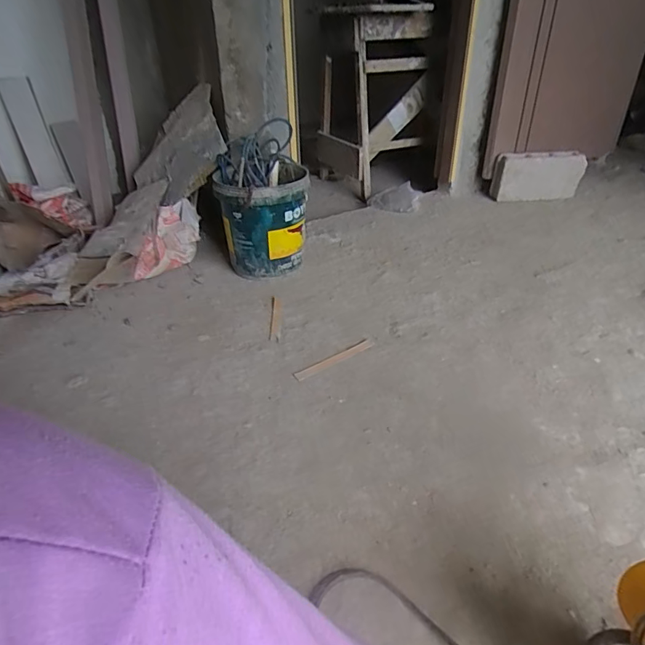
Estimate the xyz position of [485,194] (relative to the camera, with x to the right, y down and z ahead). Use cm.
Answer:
(84.5, -66.3, 237.7)

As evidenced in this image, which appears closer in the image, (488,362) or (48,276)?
(488,362)

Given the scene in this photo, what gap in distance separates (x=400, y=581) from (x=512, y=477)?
31.1cm

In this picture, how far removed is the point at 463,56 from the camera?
2.249 metres

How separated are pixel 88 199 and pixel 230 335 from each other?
160.3cm

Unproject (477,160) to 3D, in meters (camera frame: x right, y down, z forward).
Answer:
(0.807, -0.842, 2.388)

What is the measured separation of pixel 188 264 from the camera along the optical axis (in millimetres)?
1738

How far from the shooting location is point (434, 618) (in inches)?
26.06

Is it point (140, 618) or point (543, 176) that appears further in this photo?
point (543, 176)

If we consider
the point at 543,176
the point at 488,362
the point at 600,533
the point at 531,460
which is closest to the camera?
the point at 600,533

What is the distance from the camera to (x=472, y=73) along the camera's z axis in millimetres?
2279

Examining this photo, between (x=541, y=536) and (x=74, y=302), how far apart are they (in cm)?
144.1

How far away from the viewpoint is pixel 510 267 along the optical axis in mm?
1623

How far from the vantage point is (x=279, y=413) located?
1.041 m

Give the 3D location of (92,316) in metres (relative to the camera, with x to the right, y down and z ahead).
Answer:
(-0.741, -0.021, 1.477)

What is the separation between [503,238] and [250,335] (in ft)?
3.845

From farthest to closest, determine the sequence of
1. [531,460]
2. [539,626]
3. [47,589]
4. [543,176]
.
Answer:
[543,176], [531,460], [539,626], [47,589]

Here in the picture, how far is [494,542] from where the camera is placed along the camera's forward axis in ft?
2.518

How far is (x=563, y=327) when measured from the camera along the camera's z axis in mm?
1300

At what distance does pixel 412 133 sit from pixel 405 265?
47.94 inches

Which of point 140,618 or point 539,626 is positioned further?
point 539,626

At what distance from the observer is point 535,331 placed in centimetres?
128.0

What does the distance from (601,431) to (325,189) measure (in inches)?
83.36
